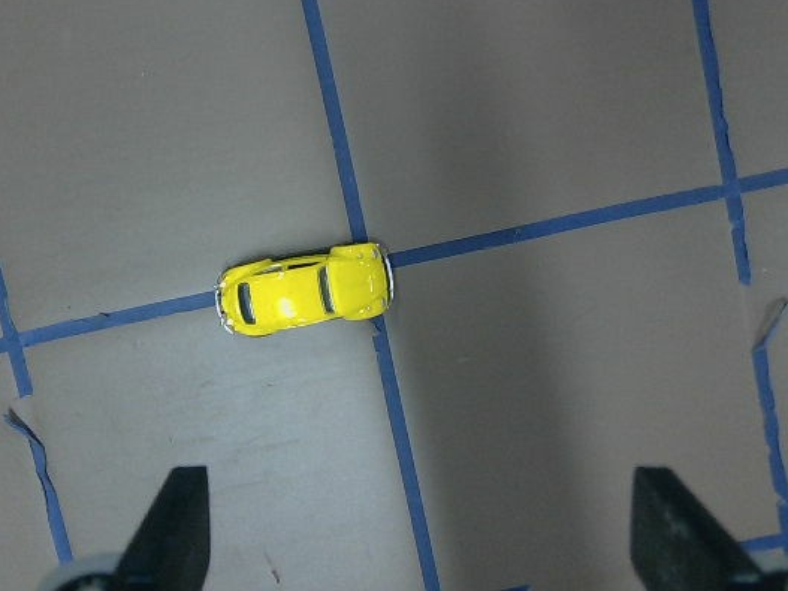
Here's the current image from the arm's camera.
Does the yellow beetle car at 269,295 appear on the left or right relative to the tool tip?
Answer: left
How much more forward travel do the fingers need to be level with the yellow beetle car at 269,295?
Answer: 25.8 centimeters
